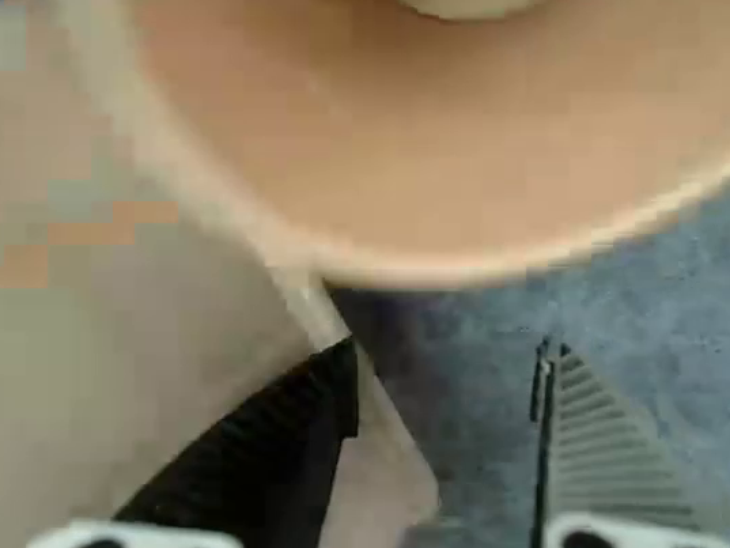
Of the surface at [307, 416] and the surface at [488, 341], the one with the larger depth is the surface at [488, 341].
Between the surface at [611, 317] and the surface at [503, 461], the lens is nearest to the surface at [611, 317].
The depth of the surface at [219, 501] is 9 centimeters.
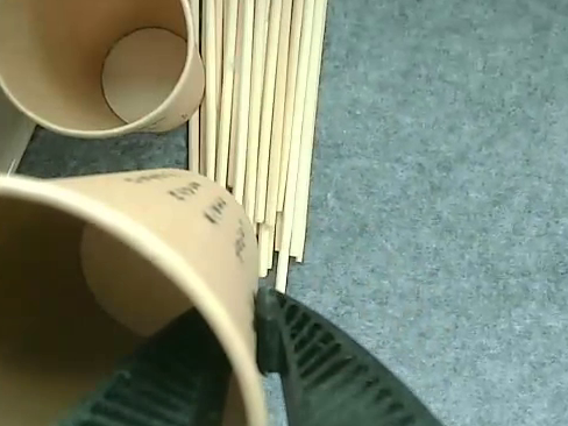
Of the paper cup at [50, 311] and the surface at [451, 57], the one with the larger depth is the surface at [451, 57].
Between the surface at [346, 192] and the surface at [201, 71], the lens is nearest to the surface at [201, 71].
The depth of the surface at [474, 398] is 30 centimeters.
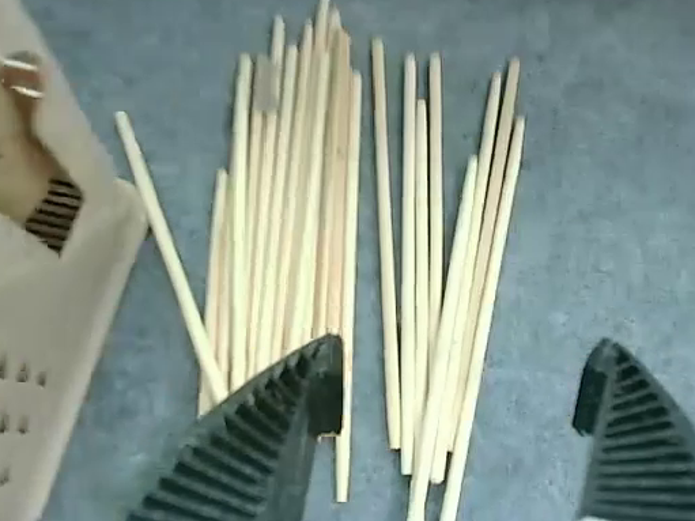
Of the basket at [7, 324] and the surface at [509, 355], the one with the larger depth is the surface at [509, 355].
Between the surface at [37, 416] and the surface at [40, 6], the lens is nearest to the surface at [37, 416].
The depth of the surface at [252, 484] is 9 centimeters.
